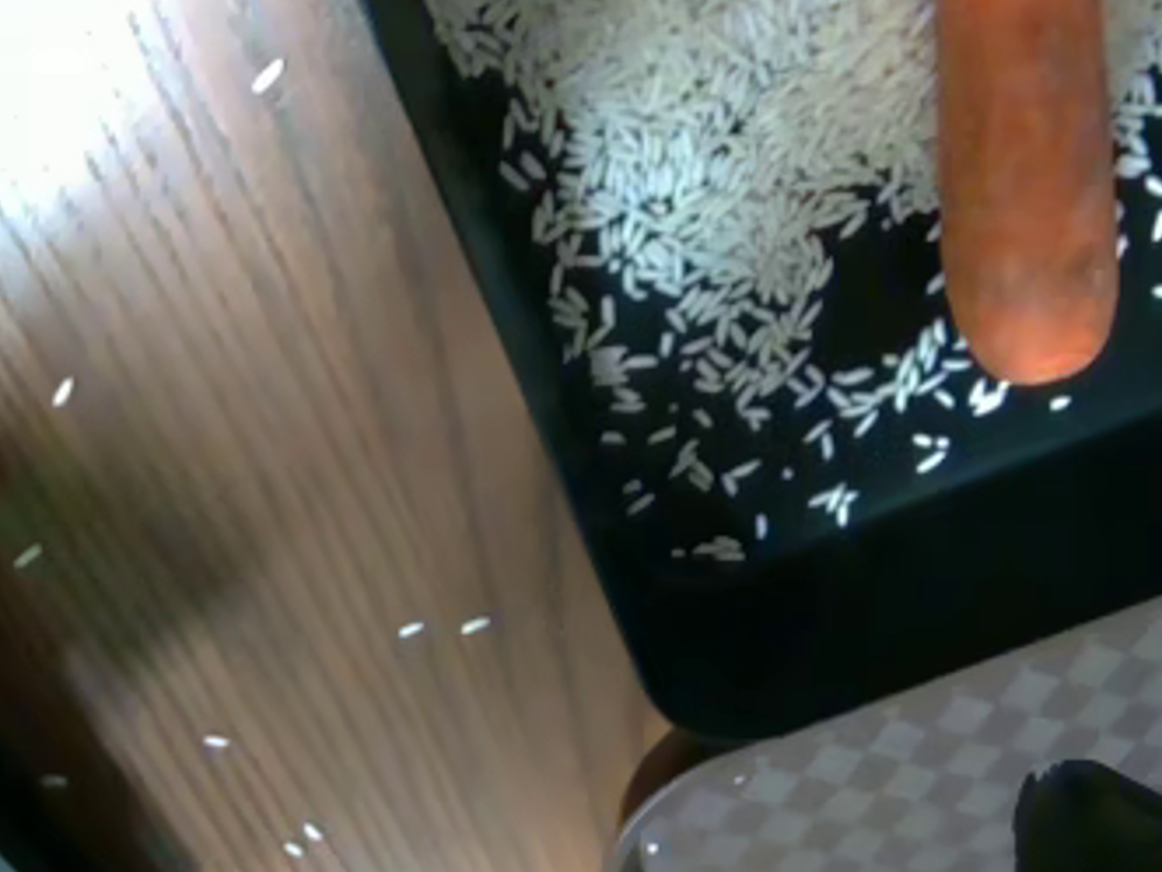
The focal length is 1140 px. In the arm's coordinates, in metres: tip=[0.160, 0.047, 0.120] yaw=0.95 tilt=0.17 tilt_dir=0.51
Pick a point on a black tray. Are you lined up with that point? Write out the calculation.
Black tray: at (1132, 492)
Where the gripper would land: (370, 247)
Offset right in the picture ≈ 0.159 m
Offset up in the picture ≈ -0.055 m
Picture right, in the arm's axes = (cos(yaw), sin(yaw)) = (cos(0.95), sin(0.95)) = (0.582, 0.813)
Picture up, in the arm's axes = (-sin(yaw), cos(yaw)) = (-0.813, 0.582)
Move = offset right · picture right + offset up · picture up = 0.159 · (0.582, 0.813) + (-0.055) · (-0.813, 0.582) = (0.137, 0.097) m
Goal = tip + move = (0.160, 0.047) + (0.137, 0.097) = (0.297, 0.144) m
Length of the move = √(0.137² + 0.097²) = 0.168 m
Lined up (within 0.02 m)? 0.168 ≥ 0.02, so no
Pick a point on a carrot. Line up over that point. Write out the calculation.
Carrot: at (1030, 271)
Where the gripper would land: (370, 247)
Offset right in the picture ≈ 0.110 m
Offset up in the picture ≈ 0.003 m
Picture right, in the arm's axes = (cos(yaw), sin(yaw)) = (cos(0.95), sin(0.95)) = (0.582, 0.813)
Picture up, in the arm's axes = (-sin(yaw), cos(yaw)) = (-0.813, 0.582)
Move = offset right · picture right + offset up · picture up = 0.110 · (0.582, 0.813) + 0.003 · (-0.813, 0.582) = (0.062, 0.091) m
Goal = tip + move = (0.160, 0.047) + (0.062, 0.091) = (0.222, 0.138) m
Length of the move = √(0.062² + 0.091²) = 0.110 m
Lined up before the move (within 0.02 m)? 0.110 ≥ 0.02, so no
